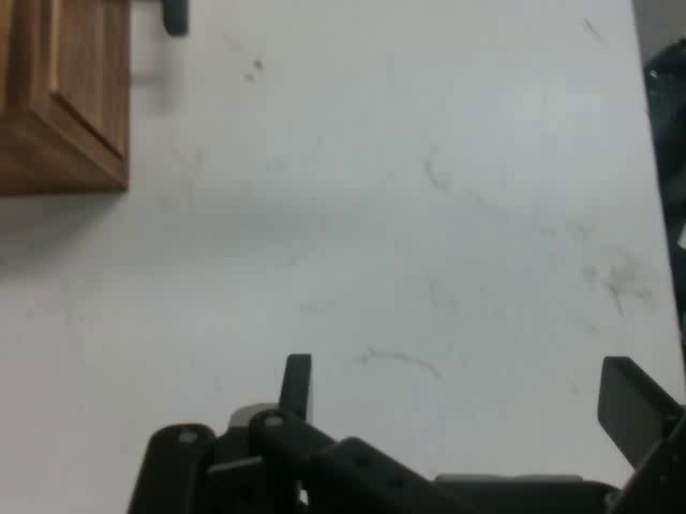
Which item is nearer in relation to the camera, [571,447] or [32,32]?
[32,32]

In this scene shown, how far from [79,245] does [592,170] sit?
0.364 metres

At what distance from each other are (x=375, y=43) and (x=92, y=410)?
1.072 ft

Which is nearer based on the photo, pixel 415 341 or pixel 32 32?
pixel 32 32

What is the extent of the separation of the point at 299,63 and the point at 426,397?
257 millimetres

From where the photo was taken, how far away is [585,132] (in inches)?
18.28

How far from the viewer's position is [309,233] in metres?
0.456

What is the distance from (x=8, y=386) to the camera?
1.454ft

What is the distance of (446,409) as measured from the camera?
434 millimetres

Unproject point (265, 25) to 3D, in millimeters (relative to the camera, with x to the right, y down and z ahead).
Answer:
(-58, -172, 484)

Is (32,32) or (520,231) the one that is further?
(520,231)

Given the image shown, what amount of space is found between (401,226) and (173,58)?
0.688 ft

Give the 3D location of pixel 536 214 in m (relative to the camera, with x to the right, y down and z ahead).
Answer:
(0.135, -0.029, 0.455)

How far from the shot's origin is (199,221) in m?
0.460

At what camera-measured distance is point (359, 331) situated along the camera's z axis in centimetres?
44.4

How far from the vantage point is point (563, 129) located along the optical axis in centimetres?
46.5

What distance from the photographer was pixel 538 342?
0.440m

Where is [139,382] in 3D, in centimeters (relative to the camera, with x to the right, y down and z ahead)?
(-13.8, 8.6, 44.2)

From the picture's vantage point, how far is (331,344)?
0.443m

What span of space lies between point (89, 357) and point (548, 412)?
31.1cm

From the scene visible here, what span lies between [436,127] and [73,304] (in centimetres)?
28.4
